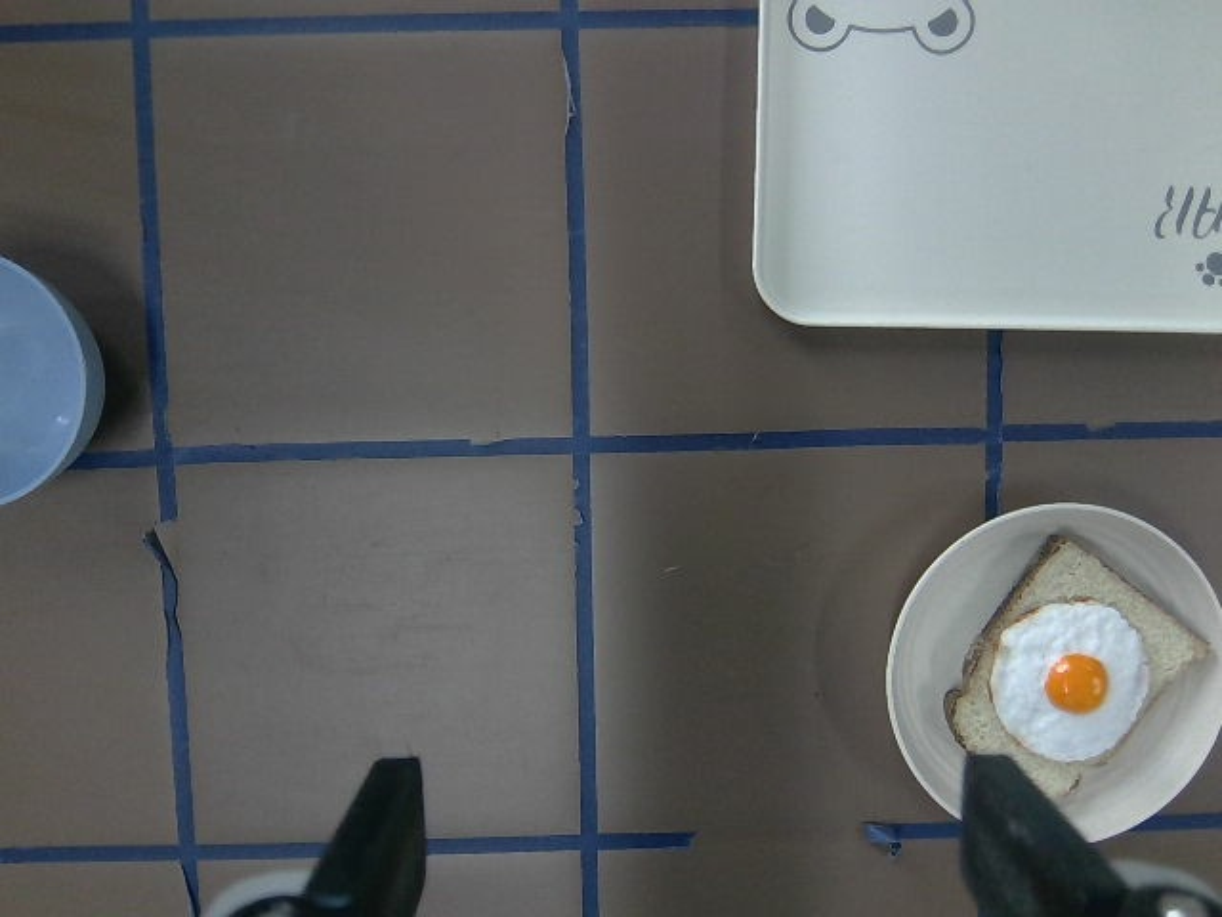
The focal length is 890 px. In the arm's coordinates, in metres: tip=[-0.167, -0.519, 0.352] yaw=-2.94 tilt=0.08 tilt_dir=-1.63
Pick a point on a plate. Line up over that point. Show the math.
Plate: pixel (969, 581)
Where the gripper would land: (630, 541)
Offset right in the picture ≈ 0.197 m
Offset up in the picture ≈ -0.028 m
Picture right, in the arm's axes = (cos(yaw), sin(yaw)) = (cos(-2.94), sin(-2.94)) = (-0.980, -0.200)
Picture up, in the arm's axes = (-sin(yaw), cos(yaw)) = (0.200, -0.980)
Move = offset right * picture right + offset up * picture up = 0.197 * (-0.980, -0.200) + (-0.028) * (0.200, -0.980) = (-0.199, -0.012) m
Goal = tip + move = (-0.167, -0.519) + (-0.199, -0.012) = (-0.366, -0.531) m
Distance to move = sqrt((-0.199)^2 + (-0.012)^2) = 0.199 m
Lined up already (within 0.02 m)? 0.199 >= 0.02, so no
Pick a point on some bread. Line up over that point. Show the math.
Bread: pixel (1062, 574)
Where the gripper would land: (630, 541)
Offset right in the picture ≈ 0.244 m
Offset up in the picture ≈ -0.022 m
Picture right, in the arm's axes = (cos(yaw), sin(yaw)) = (cos(-2.94), sin(-2.94)) = (-0.980, -0.200)
Picture up, in the arm's axes = (-sin(yaw), cos(yaw)) = (0.200, -0.980)
Move = offset right * picture right + offset up * picture up = 0.244 * (-0.980, -0.200) + (-0.022) * (0.200, -0.980) = (-0.244, -0.027) m
Goal = tip + move = (-0.167, -0.519) + (-0.244, -0.027) = (-0.411, -0.546) m
Distance to move = sqrt((-0.244)^2 + (-0.027)^2) = 0.245 m
Lined up already (within 0.02 m)? 0.245 >= 0.02, so no
